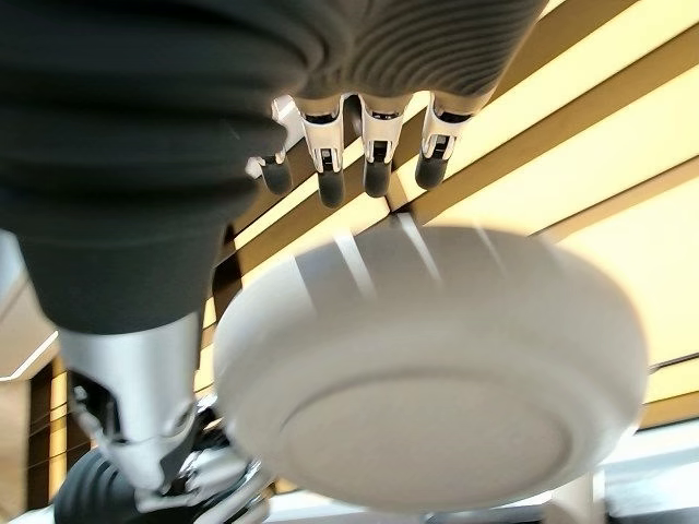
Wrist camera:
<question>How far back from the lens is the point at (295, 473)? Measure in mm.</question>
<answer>It's roughly 216mm from the lens.</answer>
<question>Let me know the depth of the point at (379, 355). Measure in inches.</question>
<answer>5.7in or so.</answer>
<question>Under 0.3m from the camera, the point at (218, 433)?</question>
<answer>yes</answer>
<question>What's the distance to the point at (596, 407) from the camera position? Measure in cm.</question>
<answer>Its depth is about 15.1cm.</answer>
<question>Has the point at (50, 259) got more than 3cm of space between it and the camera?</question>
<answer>yes</answer>
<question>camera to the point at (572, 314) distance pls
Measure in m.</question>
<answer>About 0.136m from the camera.</answer>
